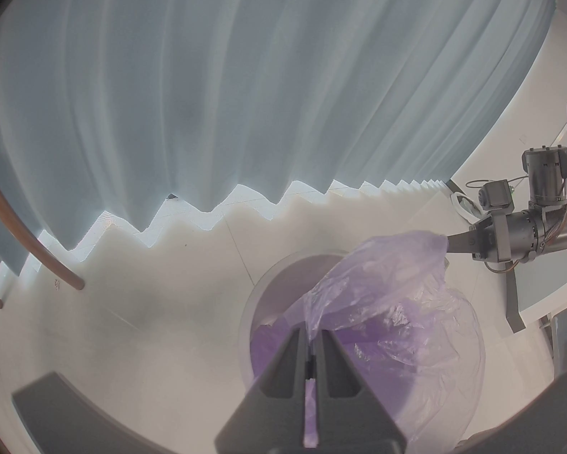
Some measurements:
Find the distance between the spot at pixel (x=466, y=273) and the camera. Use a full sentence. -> The distance between the lens and the spot at pixel (x=466, y=273) is 70.5 centimeters.
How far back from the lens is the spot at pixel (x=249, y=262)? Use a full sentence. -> From the viewpoint of this photo, the spot at pixel (x=249, y=262) is 45.7 centimeters away.
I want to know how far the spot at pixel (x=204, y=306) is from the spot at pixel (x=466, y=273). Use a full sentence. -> From the spot at pixel (x=204, y=306) to the spot at pixel (x=466, y=273) it is 121.5 centimeters.
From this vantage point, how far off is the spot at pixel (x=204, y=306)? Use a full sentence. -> The spot at pixel (x=204, y=306) lies at roughly 36.2 centimeters from the camera.
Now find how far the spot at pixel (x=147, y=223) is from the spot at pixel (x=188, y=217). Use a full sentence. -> The segment joining the spot at pixel (x=188, y=217) and the spot at pixel (x=147, y=223) has a length of 11.4 centimeters.
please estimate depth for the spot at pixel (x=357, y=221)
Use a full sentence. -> The depth of the spot at pixel (x=357, y=221) is 67.9 centimeters.
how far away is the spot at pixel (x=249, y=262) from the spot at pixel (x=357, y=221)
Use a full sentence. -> Going straight from the spot at pixel (x=357, y=221) to the spot at pixel (x=249, y=262) covers 44.5 centimeters.
